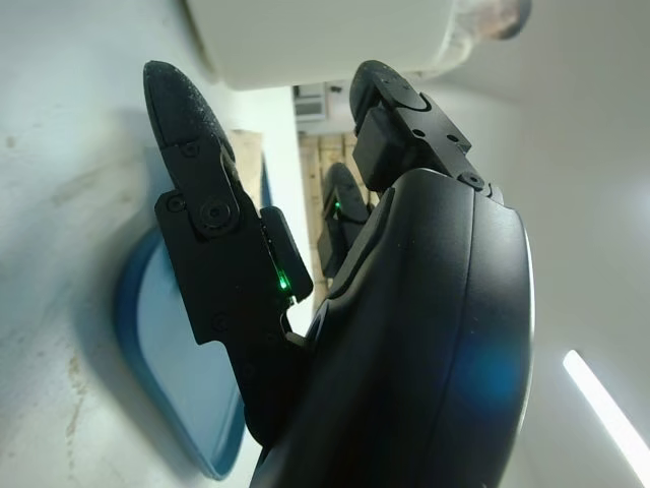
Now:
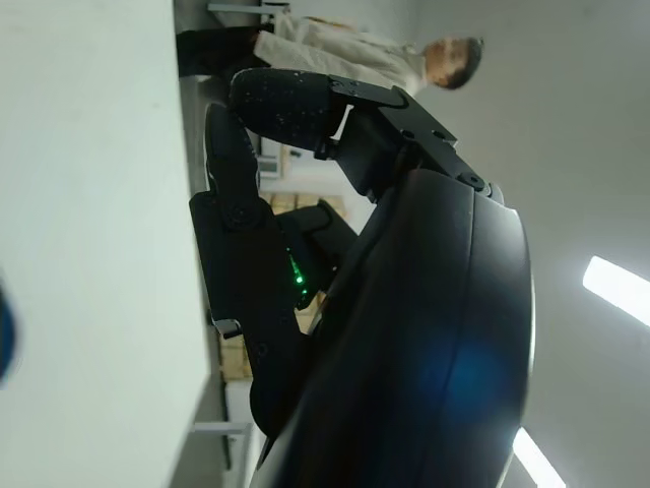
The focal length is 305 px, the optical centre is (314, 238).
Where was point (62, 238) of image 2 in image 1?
[274, 198]
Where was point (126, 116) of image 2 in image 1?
[281, 101]
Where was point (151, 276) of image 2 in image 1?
[296, 220]
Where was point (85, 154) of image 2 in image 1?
[274, 138]
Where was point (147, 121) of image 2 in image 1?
[286, 100]
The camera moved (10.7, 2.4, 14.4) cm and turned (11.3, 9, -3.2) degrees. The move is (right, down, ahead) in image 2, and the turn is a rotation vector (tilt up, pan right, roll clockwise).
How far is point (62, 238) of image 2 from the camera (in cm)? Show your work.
Same point in image 1: (274, 198)
Lens distortion: small
With the camera's turn undone = (274, 198) rotated by (-11.3, -9, 3.2) degrees = (225, 255)
Shift in x = 225 - 62 = 163 px
Pixels from centre = 225 - 314 = -89 px
Depth = (focal length * move right - pixels from centre * move ahead) / shift = (305 * 10.7 - (-89) * 14.4) / 163 = (3263.5 - (-1281.6)) / 163 = 4545.1 / 163 = 27.9 cm
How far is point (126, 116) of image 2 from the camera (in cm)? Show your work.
Same point in image 1: (281, 101)
Lens distortion: small
With the camera's turn undone = (281, 101) rotated by (-11.3, -9, 3.2) degrees = (241, 163)
Shift in x = 241 - 126 = 115 px
Pixels from centre = 241 - 314 = -73 px
Depth = (focal length * move right - pixels from centre * move ahead) / shift = (305 * 10.7 - (-73) * 14.4) / 115 = (3263.5 - (-1051.2)) / 115 = 4314.7 / 115 = 37.5 cm
